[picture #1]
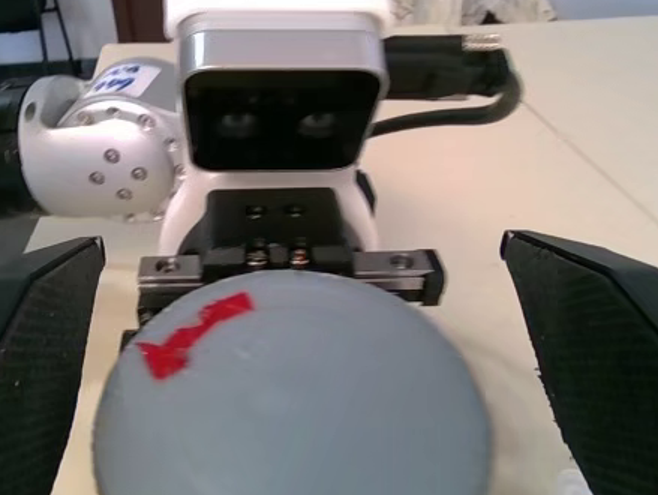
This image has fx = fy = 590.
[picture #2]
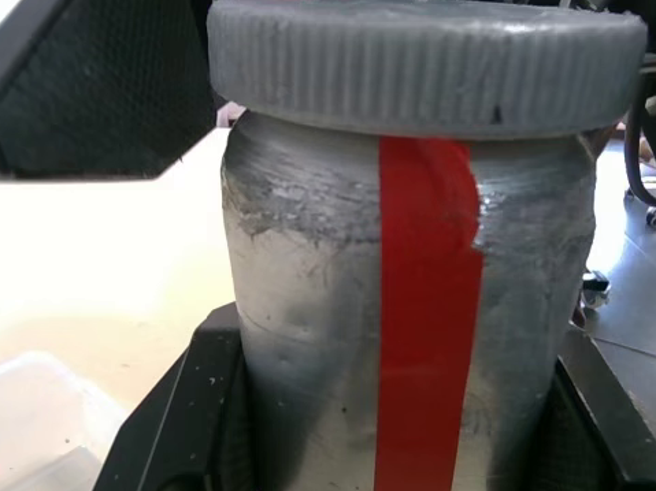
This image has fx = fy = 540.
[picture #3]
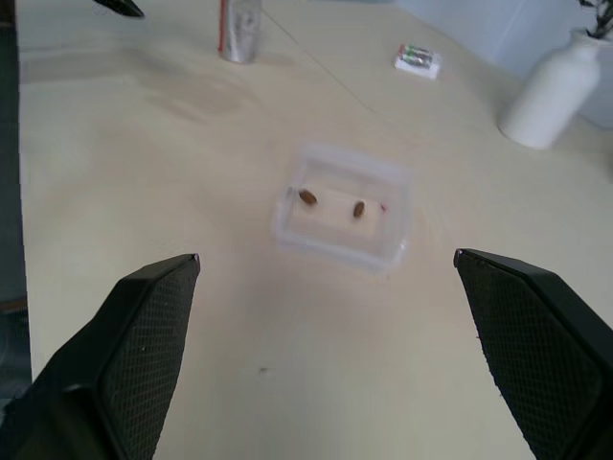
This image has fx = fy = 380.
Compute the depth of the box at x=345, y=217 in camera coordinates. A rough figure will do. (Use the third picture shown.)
about 13in

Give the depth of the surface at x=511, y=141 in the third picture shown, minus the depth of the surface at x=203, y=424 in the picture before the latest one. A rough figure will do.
18in

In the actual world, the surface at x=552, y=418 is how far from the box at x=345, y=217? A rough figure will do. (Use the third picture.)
about 11in

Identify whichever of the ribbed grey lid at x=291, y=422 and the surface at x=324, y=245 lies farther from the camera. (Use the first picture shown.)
the surface at x=324, y=245

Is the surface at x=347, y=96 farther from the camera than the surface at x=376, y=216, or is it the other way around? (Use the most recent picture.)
the surface at x=347, y=96

